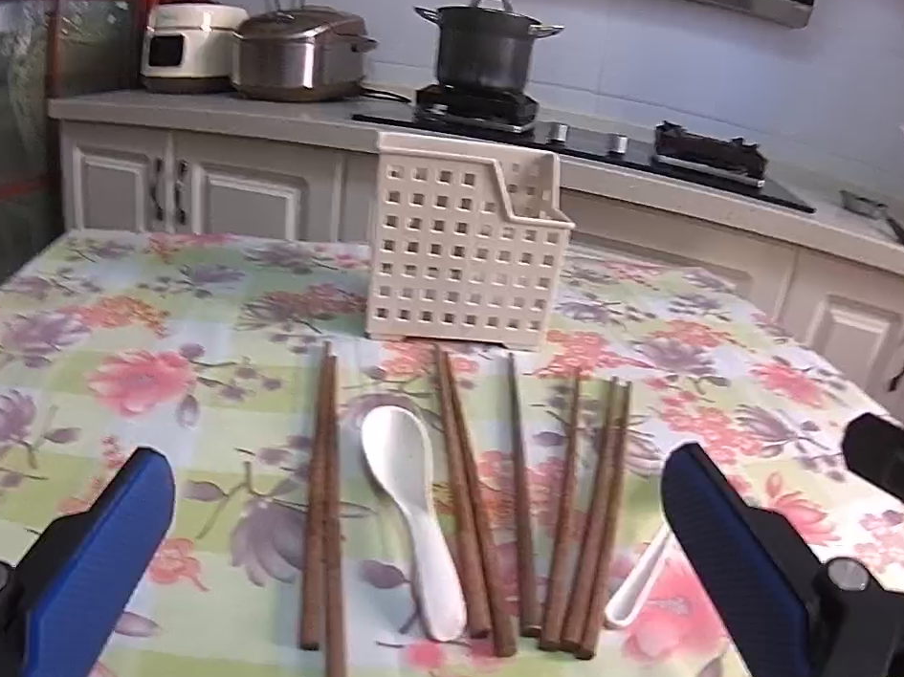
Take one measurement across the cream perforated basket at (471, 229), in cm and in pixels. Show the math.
Actual size: about 14.3 cm
Edge pixels: (372, 234), (565, 249)
Apparent size = sqrt((565 - 372)^2 + (249 - 234)^2) = 194 px
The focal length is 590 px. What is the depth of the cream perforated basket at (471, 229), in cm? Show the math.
Depth = focal length * actual size / apparent size = 590 * 14.3 / 194 = 43.5 cm
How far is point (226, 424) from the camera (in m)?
0.33
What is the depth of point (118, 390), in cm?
34.3
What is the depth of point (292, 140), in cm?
96.3
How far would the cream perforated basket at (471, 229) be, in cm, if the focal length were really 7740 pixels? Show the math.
Depth = focal length * actual size / apparent size = 7740 * 14.3 / 194 = 570.5 cm
